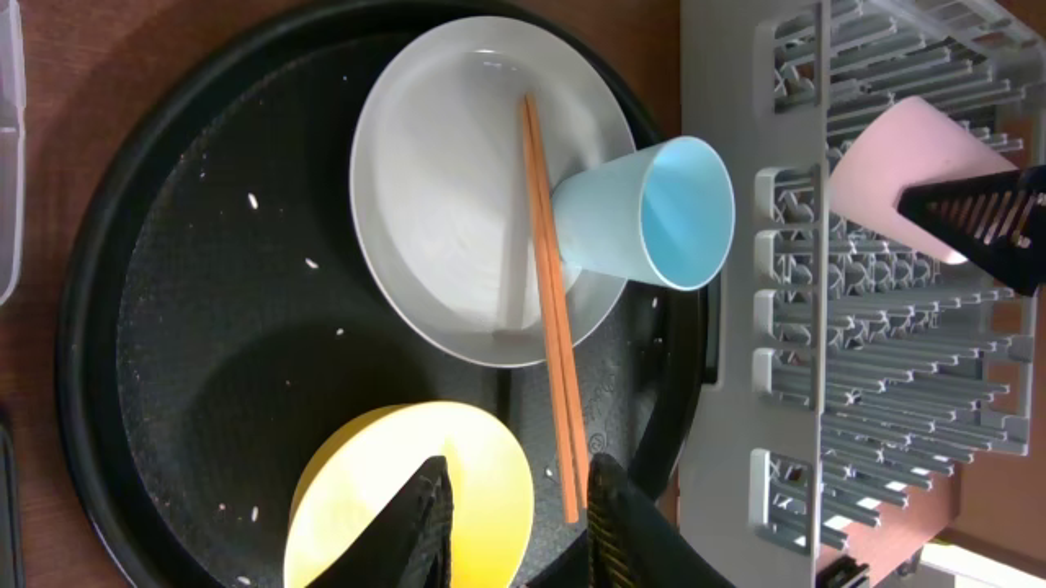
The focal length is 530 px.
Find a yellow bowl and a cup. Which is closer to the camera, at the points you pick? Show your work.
Yellow bowl: at (371, 454), depth: about 22.7 cm
Cup: at (615, 242), depth: about 26.7 cm
Comparison: 22.7 < 26.7
Closer: yellow bowl
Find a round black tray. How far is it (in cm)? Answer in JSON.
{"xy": [234, 348], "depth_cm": 23.5}
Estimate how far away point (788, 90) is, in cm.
34.4
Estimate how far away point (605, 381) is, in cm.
36.3
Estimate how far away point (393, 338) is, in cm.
27.6
